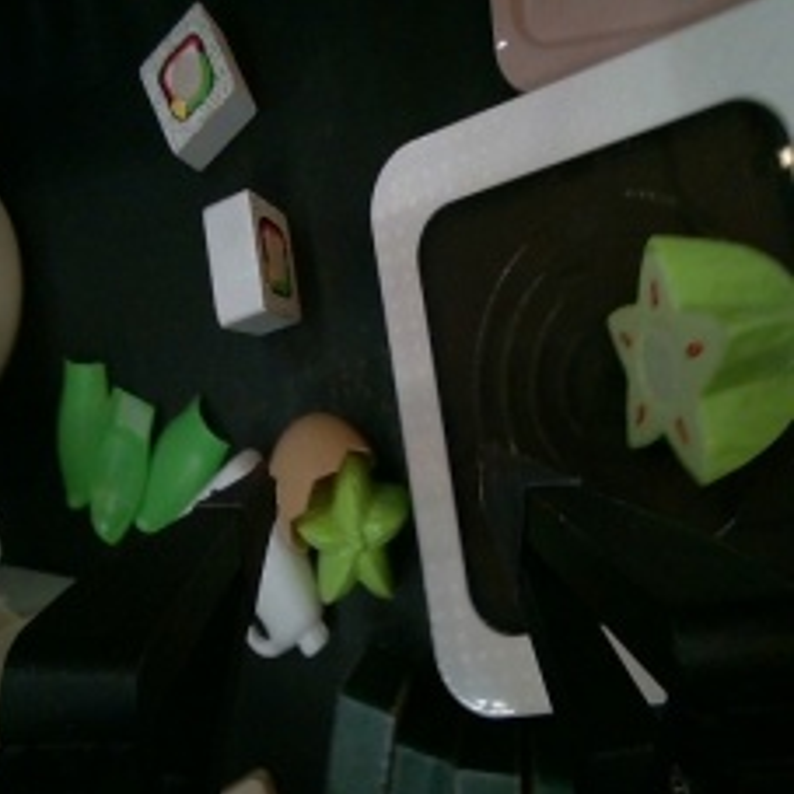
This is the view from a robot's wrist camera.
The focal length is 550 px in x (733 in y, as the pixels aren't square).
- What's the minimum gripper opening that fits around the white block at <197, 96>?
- approx. 3.8 centimetres
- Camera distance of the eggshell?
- approx. 20.7 centimetres
